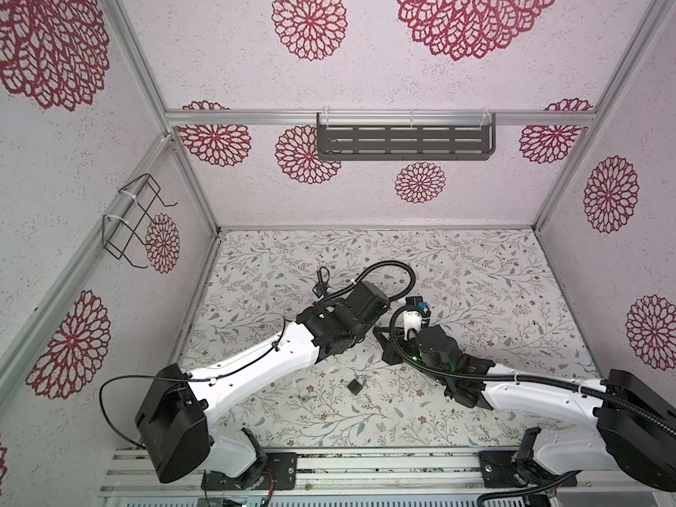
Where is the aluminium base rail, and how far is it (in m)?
(324, 472), 0.767 m
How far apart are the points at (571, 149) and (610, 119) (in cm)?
13.0
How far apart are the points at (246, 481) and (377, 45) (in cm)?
98.4
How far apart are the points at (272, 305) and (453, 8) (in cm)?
88.9
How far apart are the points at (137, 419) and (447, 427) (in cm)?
64.5
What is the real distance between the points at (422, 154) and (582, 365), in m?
0.71
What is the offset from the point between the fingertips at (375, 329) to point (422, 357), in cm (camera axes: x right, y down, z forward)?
8.2, 1.9, -17.0
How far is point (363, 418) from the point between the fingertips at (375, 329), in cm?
22.4
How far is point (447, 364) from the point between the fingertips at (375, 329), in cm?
22.9
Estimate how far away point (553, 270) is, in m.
1.18
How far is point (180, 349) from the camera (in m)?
0.96
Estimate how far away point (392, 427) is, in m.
0.81
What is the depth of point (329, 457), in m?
0.78
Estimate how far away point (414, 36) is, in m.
0.81
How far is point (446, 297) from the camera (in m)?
1.05
